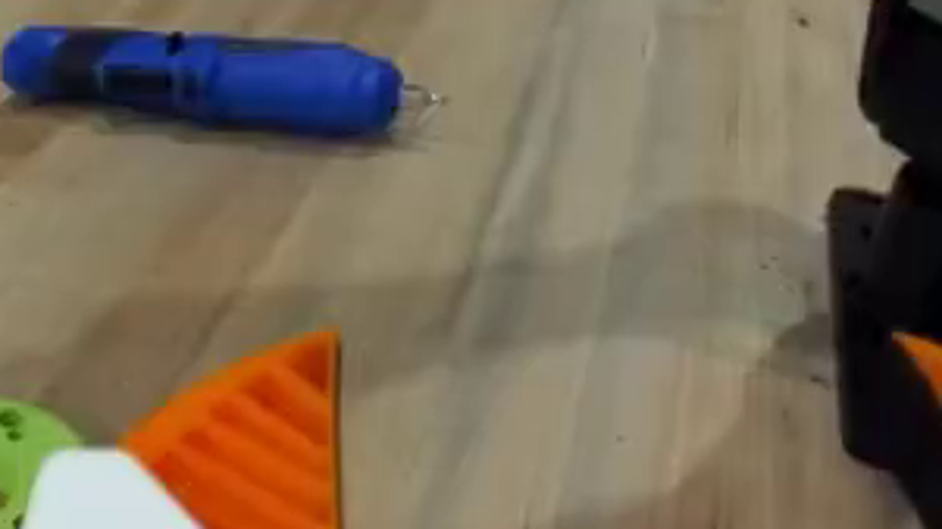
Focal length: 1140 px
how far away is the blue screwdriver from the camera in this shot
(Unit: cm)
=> 56.8
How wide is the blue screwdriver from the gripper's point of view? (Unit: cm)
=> 4.2
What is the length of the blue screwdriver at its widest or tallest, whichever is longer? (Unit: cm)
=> 20.6
